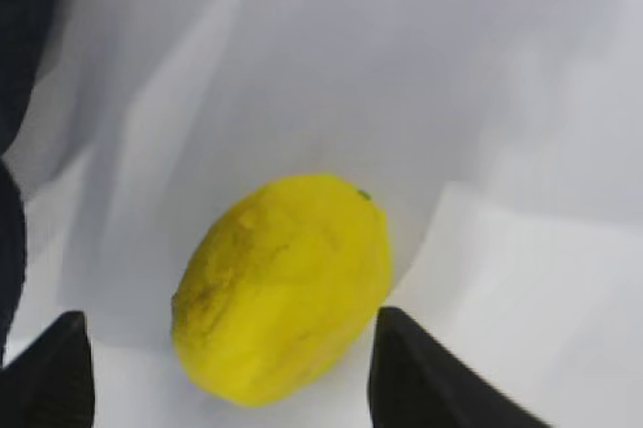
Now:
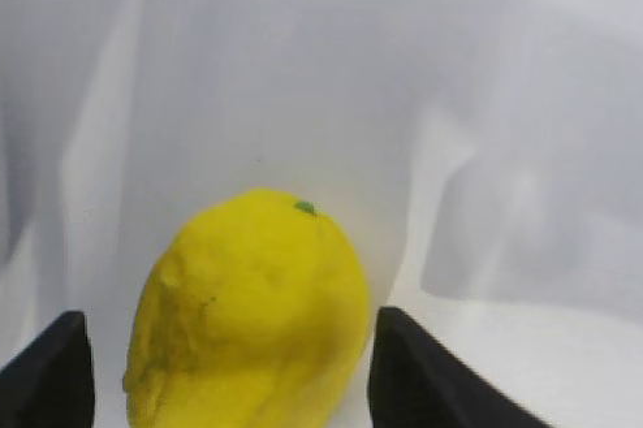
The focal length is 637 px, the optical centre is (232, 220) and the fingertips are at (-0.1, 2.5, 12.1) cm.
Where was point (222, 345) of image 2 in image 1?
[284, 284]
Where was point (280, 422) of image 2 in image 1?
[311, 355]
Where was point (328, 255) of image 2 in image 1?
[378, 234]
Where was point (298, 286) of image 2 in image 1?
[353, 252]
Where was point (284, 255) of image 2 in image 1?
[347, 226]
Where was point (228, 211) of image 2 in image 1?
[307, 183]
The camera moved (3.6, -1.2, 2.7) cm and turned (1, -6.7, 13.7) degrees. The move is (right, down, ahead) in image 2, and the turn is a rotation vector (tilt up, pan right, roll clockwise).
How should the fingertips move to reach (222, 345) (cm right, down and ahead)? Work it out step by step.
Match in image 1: (284, 284)
Lens distortion: small
Corrected for the turn = (284, 284) rotated by (-1, 6.7, -13.7) degrees = (375, 273)
Shift in x = 375 − 222 = 153 px
Pixels from centre = 375 − 232 = 143 px
Depth = (focal length × move right − pixels from centre × move ahead) ÷ shift = (637 × 3.6 − 143 × 2.7) ÷ 153 = (2293.2 − 386.1) ÷ 153 = 1907.1 ÷ 153 = 12.5 cm
Right of the camera = (x − centre x) × depth ÷ focal length = (222 − 232) × 12.5 ÷ 637 = -0.2 cm
Down from the camera = (y − centre y) × depth ÷ focal length = (345 − 220) × 12.5 ÷ 637 = 2.5 cm
Offset = (right, down, depth) − fingertips = (-0.2, 2.5, 12.5) − (-0.1, 2.5, 12.1) = (-0.1, 0.0, 0.4) cm
If I closed now, would that point be between the fingertips? yes
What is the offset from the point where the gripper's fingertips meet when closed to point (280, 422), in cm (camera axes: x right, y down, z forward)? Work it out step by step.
Match in image 1: (311, 355)
Lens distortion: small
Corrected for the turn = (311, 355) rotated by (-1, 6.7, -13.7) degrees = (420, 338)
Shift in x = 420 − 280 = 140 px
Pixels from centre = 420 − 232 = 188 px
Depth = (focal length × move right − pixels from centre × move ahead) ÷ shift = (637 × 3.6 − 188 × 2.7) ÷ 140 = (2293.2 − 507.6) ÷ 140 = 1785.6 ÷ 140 = 12.8 cm
Right of the camera = (x − centre x) × depth ÷ focal length = (280 − 232) × 12.8 ÷ 637 = 1.0 cm
Down from the camera = (y − centre y) × depth ÷ focal length = (422 − 220) × 12.8 ÷ 637 = 4.1 cm
Offset = (right, down, depth) − fingertips = (1.0, 4.1, 12.8) − (-0.1, 2.5, 12.1) = (1.1, 1.6, 0.7) cm
If I closed now, would that point be between the fingertips? maybe
